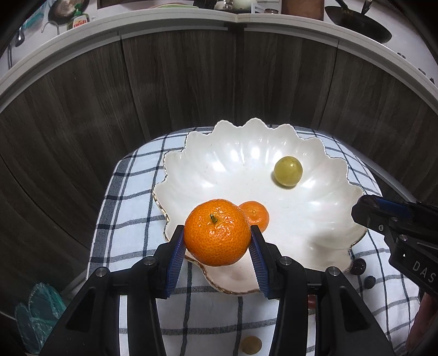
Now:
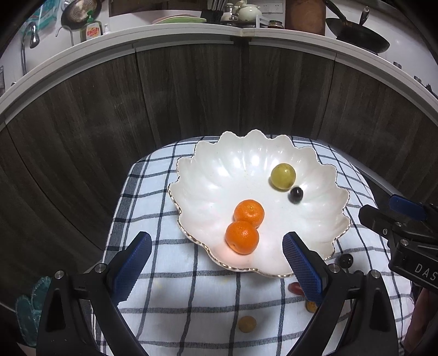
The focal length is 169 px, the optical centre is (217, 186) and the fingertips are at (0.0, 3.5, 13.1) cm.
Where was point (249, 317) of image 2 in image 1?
[253, 337]
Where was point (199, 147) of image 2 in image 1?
[190, 139]
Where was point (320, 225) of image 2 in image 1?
[333, 228]
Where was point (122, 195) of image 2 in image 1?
[105, 197]
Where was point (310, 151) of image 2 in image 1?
[316, 142]
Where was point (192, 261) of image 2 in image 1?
[186, 275]
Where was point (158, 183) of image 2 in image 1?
[145, 182]
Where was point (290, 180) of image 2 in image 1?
[296, 175]
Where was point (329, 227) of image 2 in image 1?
[343, 230]
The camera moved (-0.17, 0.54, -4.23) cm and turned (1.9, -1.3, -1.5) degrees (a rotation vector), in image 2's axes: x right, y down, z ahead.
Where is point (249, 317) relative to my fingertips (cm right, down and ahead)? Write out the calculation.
In image 1: (253, 337)
Lens distortion: too large to triangulate
Depth ≈ 15.2 cm
Right of the camera ≈ 3.8 cm
Down from the camera ≈ 15.4 cm
From the fingertips = (right, down, depth) − fingertips = (3.8, 15.4, 15.2) − (0.0, 3.5, 13.1) = (3.8, 11.9, 2.1) cm
Between the fingers? no
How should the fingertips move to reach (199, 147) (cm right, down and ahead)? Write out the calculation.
In image 1: (190, 139)
Lens distortion: small
With the camera's turn undone = (190, 139) rotated by (-1.9, 1.3, 1.5) degrees = (195, 144)
Shift in x = 195 − 199 = -4 px, too small to triangulate
Depth ≈ 29.9 cm
Right of the camera ≈ -3.2 cm
Down from the camera ≈ -7.1 cm
From the fingertips = (right, down, depth) − fingertips = (-3.2, -7.1, 29.9) − (0.0, 3.5, 13.1) = (-3.2, -10.6, 16.8) cm
Between the fingers? no
